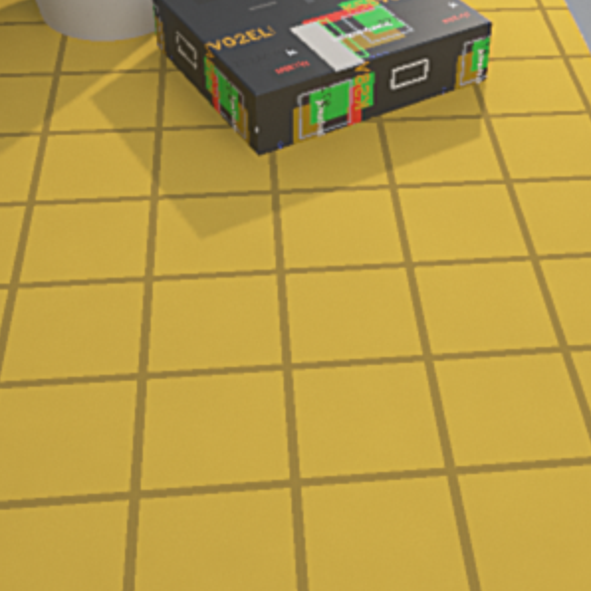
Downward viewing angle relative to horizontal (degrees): 43
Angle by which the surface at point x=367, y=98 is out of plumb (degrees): 0
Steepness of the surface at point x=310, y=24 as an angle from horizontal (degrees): 0
